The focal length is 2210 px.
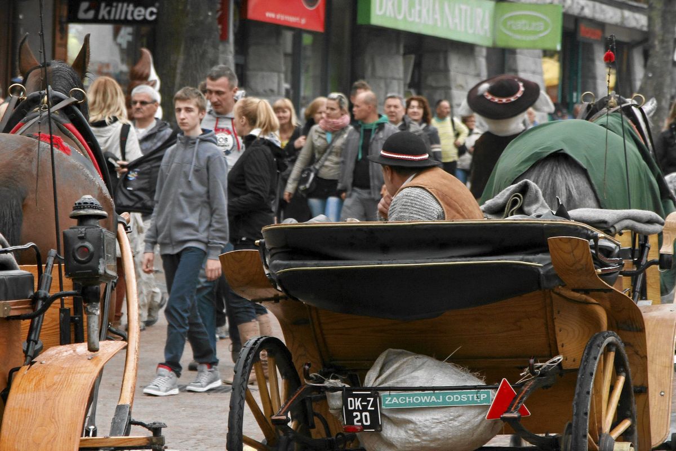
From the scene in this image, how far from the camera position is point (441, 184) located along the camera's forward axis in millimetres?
9859

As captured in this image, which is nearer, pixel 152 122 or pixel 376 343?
pixel 376 343

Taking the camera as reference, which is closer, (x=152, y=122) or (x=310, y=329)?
(x=310, y=329)

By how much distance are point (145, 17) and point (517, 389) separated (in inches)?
859

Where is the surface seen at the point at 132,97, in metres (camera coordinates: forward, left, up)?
(19.23, 1.79, 1.11)

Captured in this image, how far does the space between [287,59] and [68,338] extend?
32.0 meters

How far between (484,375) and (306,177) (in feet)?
42.1

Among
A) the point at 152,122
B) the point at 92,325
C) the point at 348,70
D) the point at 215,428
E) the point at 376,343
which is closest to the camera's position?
the point at 92,325

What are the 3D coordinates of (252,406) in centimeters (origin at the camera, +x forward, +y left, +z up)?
(912, 36, -75)

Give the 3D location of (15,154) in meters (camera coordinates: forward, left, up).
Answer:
(8.91, 1.30, 0.29)

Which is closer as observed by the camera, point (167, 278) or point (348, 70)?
point (167, 278)

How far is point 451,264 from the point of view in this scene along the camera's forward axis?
320 inches

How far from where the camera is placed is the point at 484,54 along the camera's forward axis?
4847cm

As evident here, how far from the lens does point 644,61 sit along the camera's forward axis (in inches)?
2435

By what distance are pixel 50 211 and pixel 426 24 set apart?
3418 cm

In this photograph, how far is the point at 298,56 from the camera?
4025 cm

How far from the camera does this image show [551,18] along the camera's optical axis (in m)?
46.2

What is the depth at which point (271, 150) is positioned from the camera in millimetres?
16672

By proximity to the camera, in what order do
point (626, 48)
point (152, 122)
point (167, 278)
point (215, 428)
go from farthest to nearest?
point (626, 48) > point (152, 122) > point (167, 278) > point (215, 428)

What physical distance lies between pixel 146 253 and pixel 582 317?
6.99 meters

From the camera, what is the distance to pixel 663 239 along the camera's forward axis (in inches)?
464

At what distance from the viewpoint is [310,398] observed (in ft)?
30.7

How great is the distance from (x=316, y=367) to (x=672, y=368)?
1.68 m
